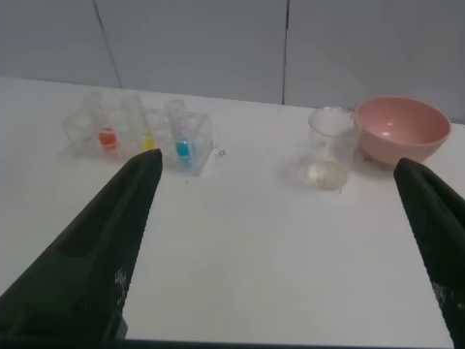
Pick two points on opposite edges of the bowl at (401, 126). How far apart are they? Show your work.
Physical span ~ 13.5 cm
Opposite edges: (357, 131), (449, 131)
Span in the image = 449 - 357 = 92 px
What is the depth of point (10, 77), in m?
0.811
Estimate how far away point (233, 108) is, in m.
0.682
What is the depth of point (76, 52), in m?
0.716
